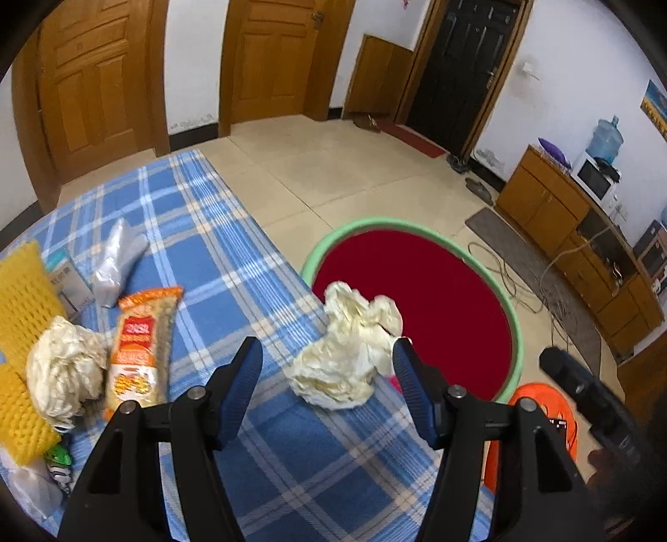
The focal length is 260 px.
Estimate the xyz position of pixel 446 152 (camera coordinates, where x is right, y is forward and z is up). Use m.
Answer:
(1.156, 2.152, 1.226)

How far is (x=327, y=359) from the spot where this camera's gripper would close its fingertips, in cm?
1.2

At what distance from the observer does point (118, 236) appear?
0.152 meters

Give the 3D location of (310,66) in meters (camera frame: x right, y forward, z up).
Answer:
(-0.165, 1.615, 1.758)

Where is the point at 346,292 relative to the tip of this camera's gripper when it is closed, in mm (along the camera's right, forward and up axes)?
(10, 17, 25)

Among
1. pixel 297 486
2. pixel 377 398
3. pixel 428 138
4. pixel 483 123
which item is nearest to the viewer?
pixel 297 486

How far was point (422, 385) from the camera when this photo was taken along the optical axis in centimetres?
7.9

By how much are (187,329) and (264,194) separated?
1.110 metres

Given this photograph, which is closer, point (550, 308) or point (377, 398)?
point (377, 398)

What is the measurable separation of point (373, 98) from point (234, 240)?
8.307 ft

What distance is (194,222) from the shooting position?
0.706 ft

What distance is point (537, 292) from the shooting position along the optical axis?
111.9 cm

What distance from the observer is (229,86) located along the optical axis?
121.2 centimetres

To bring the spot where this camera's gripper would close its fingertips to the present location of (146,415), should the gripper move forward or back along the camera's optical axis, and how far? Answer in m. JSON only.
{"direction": "back", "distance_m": 0.069}

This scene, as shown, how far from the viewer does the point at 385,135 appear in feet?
6.625

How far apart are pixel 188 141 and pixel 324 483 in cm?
182.8

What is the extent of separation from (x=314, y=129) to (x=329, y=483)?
6.852 ft

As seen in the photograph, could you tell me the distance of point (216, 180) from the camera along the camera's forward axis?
0.261 metres

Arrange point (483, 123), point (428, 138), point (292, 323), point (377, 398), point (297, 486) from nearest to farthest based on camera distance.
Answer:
point (297, 486)
point (377, 398)
point (292, 323)
point (483, 123)
point (428, 138)

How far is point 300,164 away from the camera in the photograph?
4.549 ft

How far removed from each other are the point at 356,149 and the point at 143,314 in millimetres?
1820

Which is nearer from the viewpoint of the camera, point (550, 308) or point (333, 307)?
point (333, 307)

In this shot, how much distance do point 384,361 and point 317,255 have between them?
13.0 cm

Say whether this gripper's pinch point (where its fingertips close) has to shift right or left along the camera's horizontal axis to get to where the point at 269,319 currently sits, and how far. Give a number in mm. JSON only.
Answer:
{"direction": "left", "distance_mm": 43}

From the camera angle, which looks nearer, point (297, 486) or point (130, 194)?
point (297, 486)

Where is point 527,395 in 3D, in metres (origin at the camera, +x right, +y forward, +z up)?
(0.317, 0.285, -0.192)

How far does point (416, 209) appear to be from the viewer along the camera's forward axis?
132.3 cm
